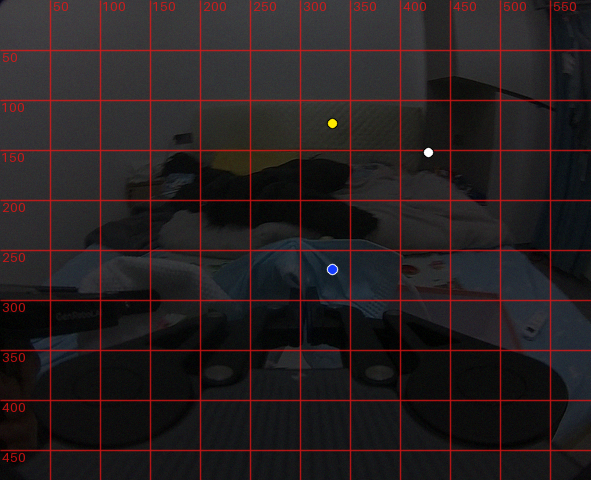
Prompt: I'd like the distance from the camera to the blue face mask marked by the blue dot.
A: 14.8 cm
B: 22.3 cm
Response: A

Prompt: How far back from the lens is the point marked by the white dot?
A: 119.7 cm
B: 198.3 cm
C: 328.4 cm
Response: B

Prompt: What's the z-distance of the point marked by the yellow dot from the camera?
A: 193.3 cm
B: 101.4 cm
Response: A

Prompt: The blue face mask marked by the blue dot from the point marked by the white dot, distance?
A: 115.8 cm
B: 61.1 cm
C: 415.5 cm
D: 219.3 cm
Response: D

